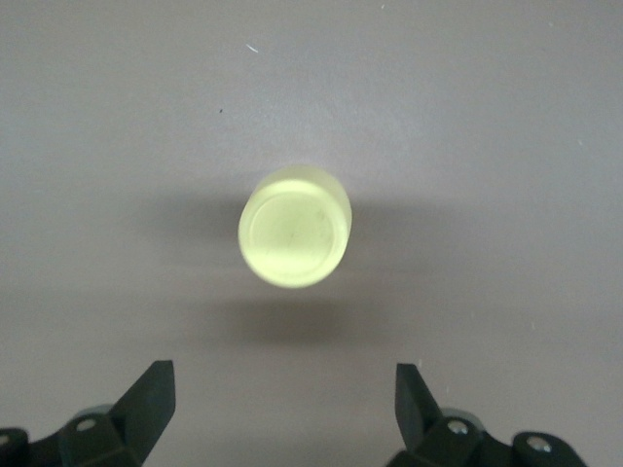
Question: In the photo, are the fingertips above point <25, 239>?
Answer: nope

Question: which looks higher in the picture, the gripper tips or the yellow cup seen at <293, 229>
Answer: the yellow cup seen at <293, 229>

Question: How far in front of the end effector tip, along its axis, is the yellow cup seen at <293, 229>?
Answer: roughly 3.3 centimeters

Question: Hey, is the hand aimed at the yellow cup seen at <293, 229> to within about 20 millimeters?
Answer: nope

